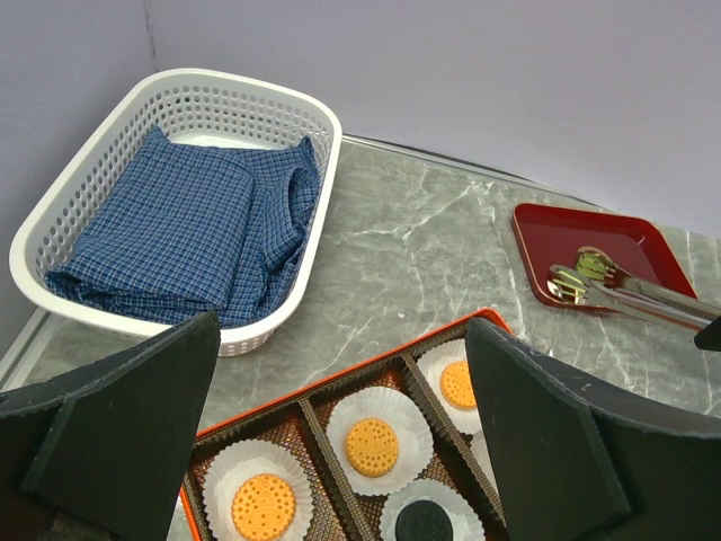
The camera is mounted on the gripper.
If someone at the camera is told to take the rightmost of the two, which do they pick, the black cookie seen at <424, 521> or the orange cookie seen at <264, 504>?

the black cookie

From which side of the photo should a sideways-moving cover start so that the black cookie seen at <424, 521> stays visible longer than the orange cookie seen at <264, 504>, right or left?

left

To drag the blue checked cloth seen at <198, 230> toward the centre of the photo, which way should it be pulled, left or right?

right

